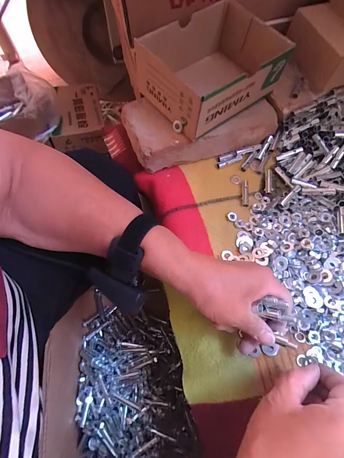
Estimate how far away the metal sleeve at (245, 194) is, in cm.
40.0
